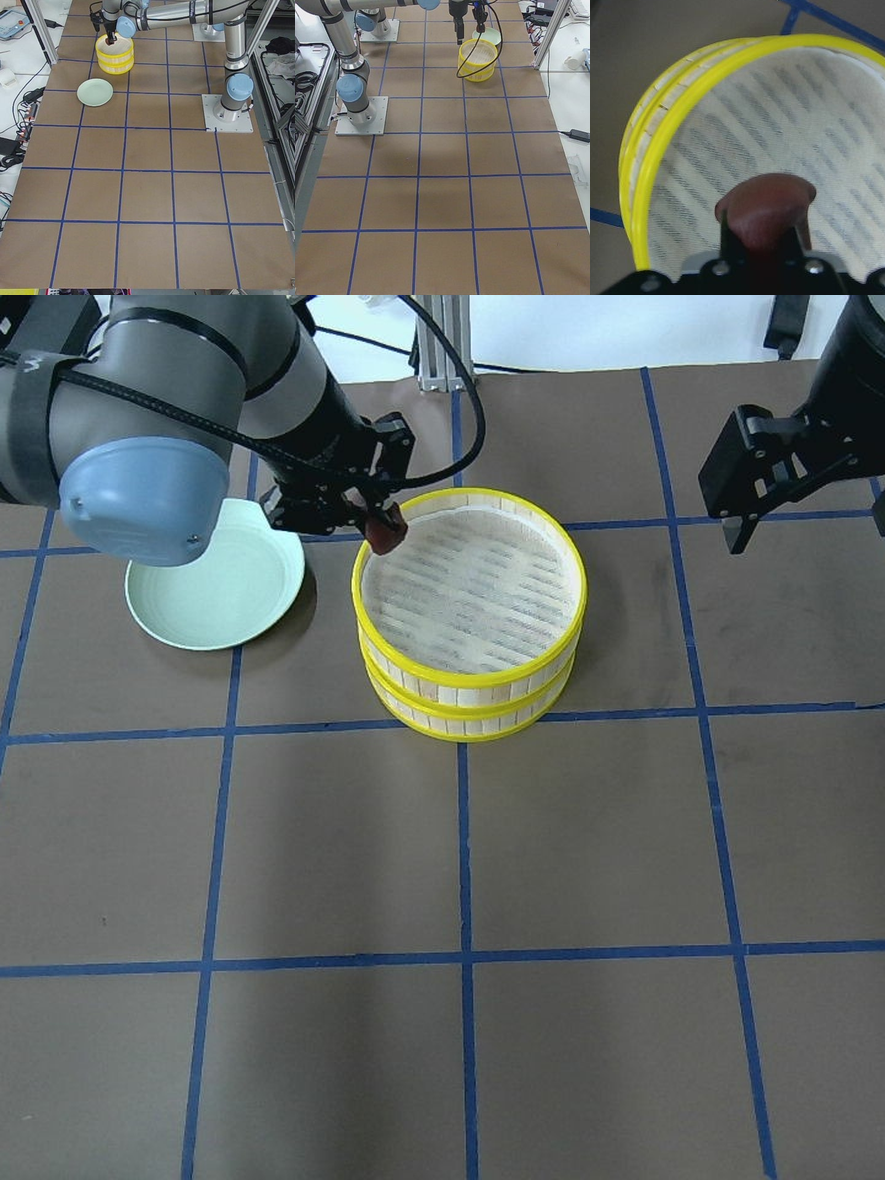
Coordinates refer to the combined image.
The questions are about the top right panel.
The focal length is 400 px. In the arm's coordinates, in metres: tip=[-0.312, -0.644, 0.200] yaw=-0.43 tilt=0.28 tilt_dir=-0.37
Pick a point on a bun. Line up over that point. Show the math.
Bun: pixel (765, 210)
Going straight down, the gripper lands at: (699, 166)
Gap right in the image ≈ -0.004 m
Gap up in the image ≈ 0.019 m, after correcting for the viewing angle (in raw pixels, the point is below the landing spot)
Image right, in the arm's axes = (cos(yaw), sin(yaw)) = (cos(-0.43), sin(-0.43)) = (0.909, -0.417)
Image up, in the arm's axes = (-sin(yaw), cos(yaw)) = (0.417, 0.909)
Move = gap right × image right + gap up × image up = -0.004 × (0.909, -0.417) + 0.019 × (0.417, 0.909) = (0.004, 0.019) m
Goal = tip + move = (-0.312, -0.644) + (0.004, 0.019) = (-0.308, -0.625) m
Distance to move = √(0.004² + 0.019²) = 0.019 m
Lined up already (within 0.02 m)? 0.019 < 0.02, so yes
